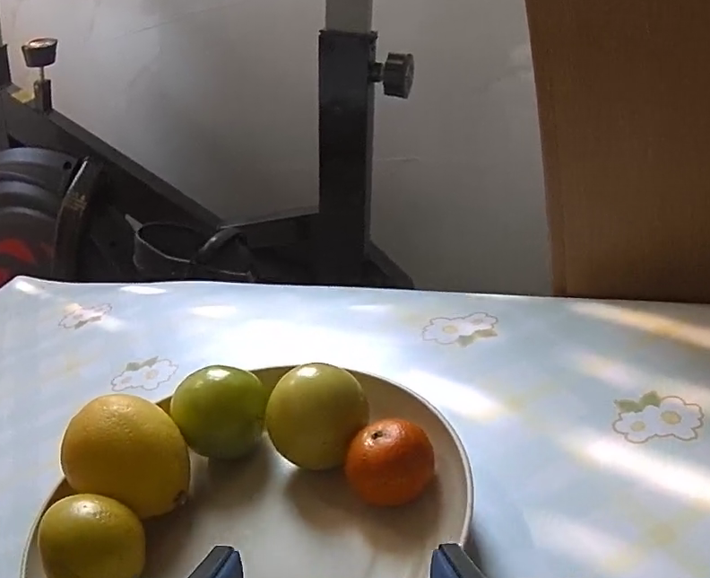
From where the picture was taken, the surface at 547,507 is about 10.4 inches away.
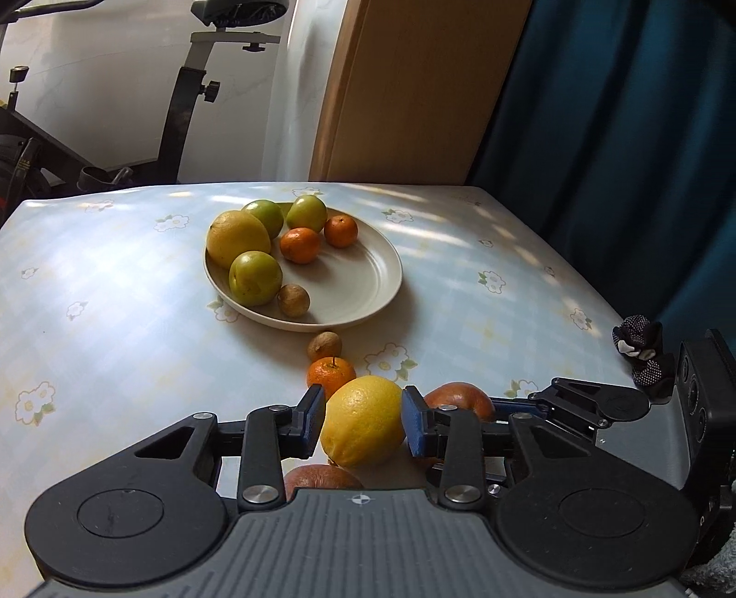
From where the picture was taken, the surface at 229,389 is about 9.3 inches away.
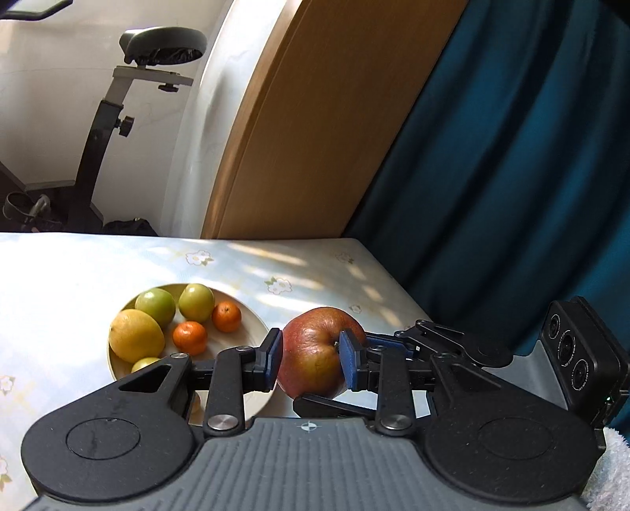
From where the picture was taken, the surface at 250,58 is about 17.2 inches away.
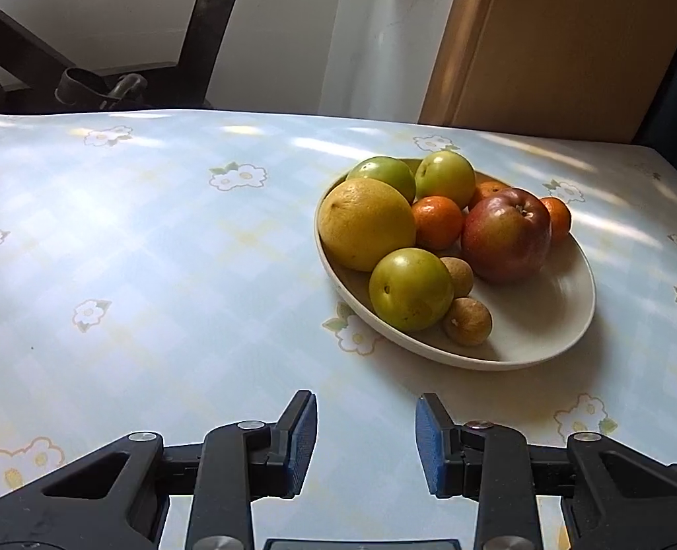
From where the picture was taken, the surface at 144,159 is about 14.8 inches away.
